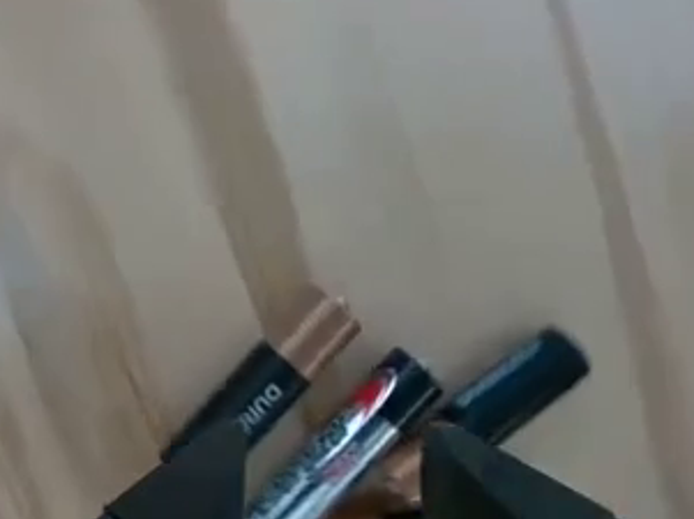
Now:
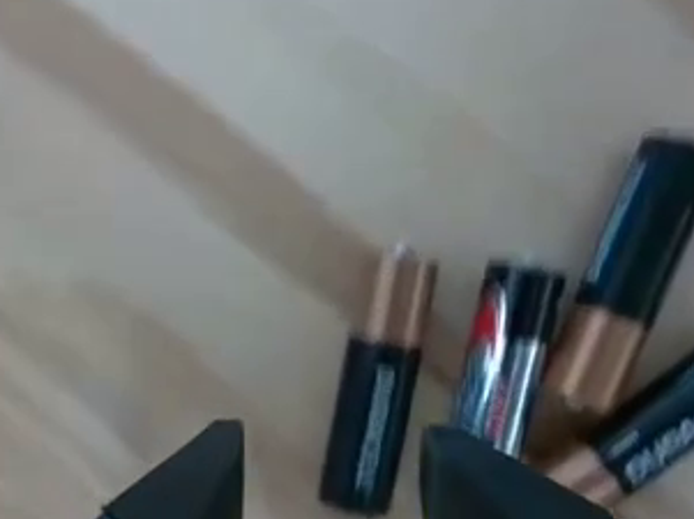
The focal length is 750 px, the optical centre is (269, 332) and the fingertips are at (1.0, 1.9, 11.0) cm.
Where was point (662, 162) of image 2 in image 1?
[552, 350]
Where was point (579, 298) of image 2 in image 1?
[442, 413]
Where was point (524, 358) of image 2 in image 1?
[381, 435]
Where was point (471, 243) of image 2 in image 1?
[388, 327]
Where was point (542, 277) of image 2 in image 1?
[429, 383]
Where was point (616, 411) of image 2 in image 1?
[419, 509]
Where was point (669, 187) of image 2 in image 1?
[545, 372]
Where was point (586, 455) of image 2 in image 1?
out of view
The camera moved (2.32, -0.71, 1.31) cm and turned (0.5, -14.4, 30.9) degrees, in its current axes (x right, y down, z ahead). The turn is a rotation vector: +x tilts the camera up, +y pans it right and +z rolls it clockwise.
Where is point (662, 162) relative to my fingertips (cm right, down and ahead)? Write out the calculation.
Same point in image 1: (552, 350)
Lens distortion: small
Without the rotation = (552, 350) rotated by (-0.5, 14.4, -30.9) degrees = (750, 137)
Parallax in x = 750 − 662 = 88 px
Pixels from centre = 750 − 269 = 481 px
Depth = (focal length × move right − pixels from centre × move ahead) / parallax = (750 × 2.32 − 481 × 1.31) / 88 = (1740 − 630.11) / 88 = 1109.89 / 88 = 12.6 cm
Right of the camera = (x − centre x) × depth / focal length = (662 − 269) × 12.6 / 750 = 6.6 cm
Down from the camera = (y − centre y) × depth / focal length = (162 − 332) × 12.6 / 750 = -2.9 cm
From the fingertips = (right, down, depth) − fingertips = (6.6, -2.9, 12.6) − (1.0, 1.9, 11.0) = (5.6, -4.8, 1.6) cm
Between the fingers? no
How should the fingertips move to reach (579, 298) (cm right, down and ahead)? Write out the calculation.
Same point in image 1: (442, 413)
Lens distortion: small
Without the rotation = (442, 413) rotated by (-0.5, 14.4, -30.9) degrees = (670, 264)
Parallax in x = 670 − 579 = 91 px
Pixels from centre = 670 − 269 = 401 px
Depth = (focal length × move right − pixels from centre × move ahead) / parallax = (750 × 2.32 − 401 × 1.31) / 91 = (1740 − 525.31) / 91 = 1214.69 / 91 = 13.3 cm
Right of the camera = (x − centre x) × depth / focal length = (579 − 269) × 13.3 / 750 = 5.5 cm
Down from the camera = (y − centre y) × depth / focal length = (298 − 332) × 13.3 / 750 = -0.6 cm
From the fingertips = (right, down, depth) − fingertips = (5.5, -0.6, 13.3) − (1.0, 1.9, 11.0) = (4.5, -2.5, 2.3) cm
Between the fingers? no
